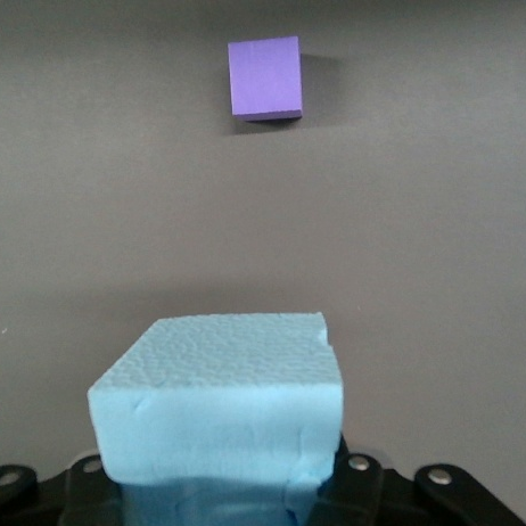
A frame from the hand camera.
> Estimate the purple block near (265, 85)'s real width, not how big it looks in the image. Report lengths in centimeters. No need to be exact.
6
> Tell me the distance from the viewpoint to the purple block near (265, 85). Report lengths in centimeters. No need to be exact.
38
